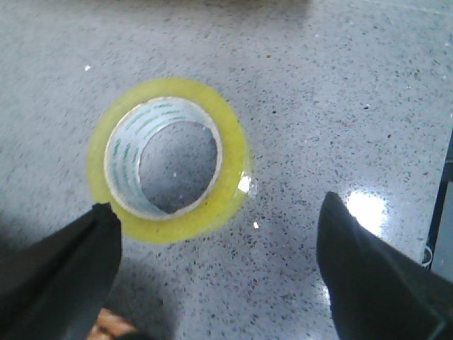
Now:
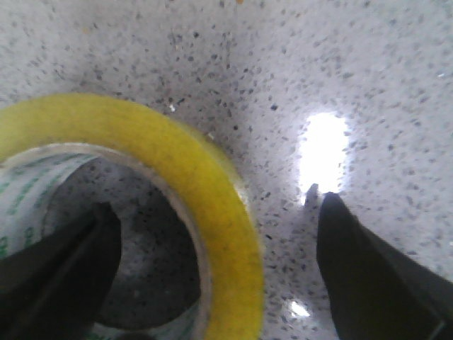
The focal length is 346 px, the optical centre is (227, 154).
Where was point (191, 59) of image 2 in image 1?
[237, 81]
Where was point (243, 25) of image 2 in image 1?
[268, 70]
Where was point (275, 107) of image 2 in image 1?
[275, 112]
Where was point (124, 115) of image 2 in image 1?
[201, 91]
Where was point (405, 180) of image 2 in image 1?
[337, 161]
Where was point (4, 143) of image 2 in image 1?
[150, 94]
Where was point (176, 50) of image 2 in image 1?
[231, 76]
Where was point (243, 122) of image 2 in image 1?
[257, 117]
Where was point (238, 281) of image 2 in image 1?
[232, 166]
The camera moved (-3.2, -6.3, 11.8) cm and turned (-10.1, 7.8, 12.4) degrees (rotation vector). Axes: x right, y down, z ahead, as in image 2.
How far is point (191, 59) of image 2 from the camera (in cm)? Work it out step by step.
In image 1: (237, 81)
Lens distortion: small
With the camera's turn undone = (237, 81) rotated by (10.1, -7.8, -12.4) degrees = (165, 18)
Shift in y = 18 - 59 = -41 px
Pixels from centre = 18 - 154 = -136 px
Depth = (focal length * move down - pixels from centre * move ahead) / shift = (346 * (-6.3) - (-136) * 11.8) / (-41) = (-2179.8 - (-1604.8)) / (-41) = -575 / (-41) = 14.0 cm
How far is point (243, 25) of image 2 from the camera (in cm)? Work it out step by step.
In image 1: (268, 70)
Lens distortion: small
With the camera's turn undone = (268, 70) rotated by (10.1, -7.8, -12.4) degrees = (195, 0)
Shift in x = 195 - 243 = -48 px
Pixels from centre = 195 - 227 = -32 px
Depth = (focal length * move right - pixels from centre * move ahead) / shift = (346 * (-3.2) - (-32) * 11.8) / (-48) = (-1107.2 - (-377.6)) / (-48) = -729.6 / (-48) = 15.2 cm
